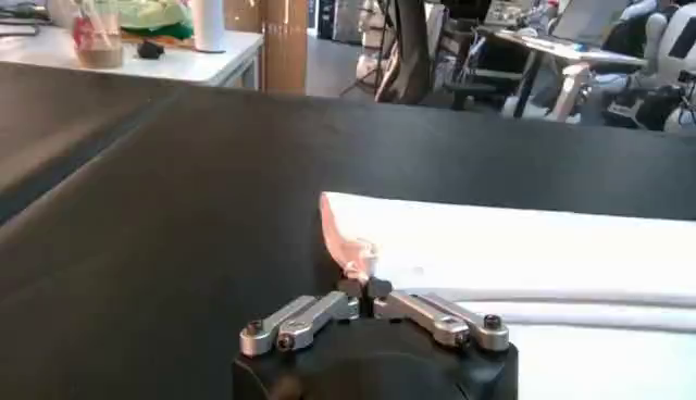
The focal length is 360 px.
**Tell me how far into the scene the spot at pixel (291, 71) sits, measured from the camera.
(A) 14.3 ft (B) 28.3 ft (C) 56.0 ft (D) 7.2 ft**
D

